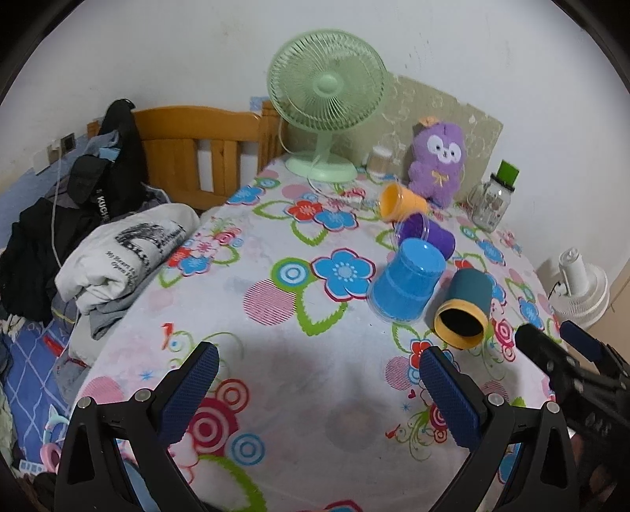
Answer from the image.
The distance between the lens and the green fan seen at <327, 99> is 337 millimeters.
The camera depth at the spot at <319, 333> is 239 millimeters.
In this image, the small jar seen at <380, 160> is behind the spot at <119, 280> by roughly 231 millimeters.
The green lid seen at <507, 173> appears at a camera distance of 394 millimeters.
The spot at <352, 274> and the green lid seen at <507, 173> sit about 470 millimeters from each other.
Of the spot at <464, 449> and the purple plush toy seen at <437, 162>, the camera is farther from the purple plush toy seen at <437, 162>.
Of the spot at <168, 303> and the spot at <360, 244>, the one in front from the camera's view is the spot at <168, 303>.
Straight-line distance, the spot at <119, 280> to the small jar seen at <380, 160>: 621 millimeters.
